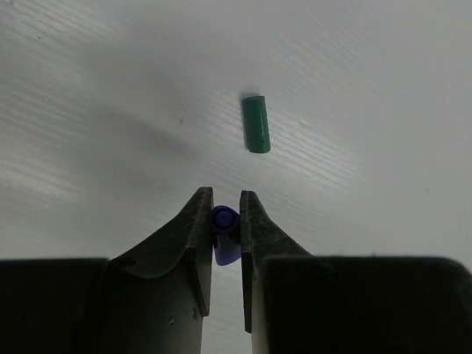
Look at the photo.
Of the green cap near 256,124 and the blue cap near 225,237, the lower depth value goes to the blue cap.
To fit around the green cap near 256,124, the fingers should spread 14 mm.
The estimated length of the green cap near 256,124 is 32 mm.
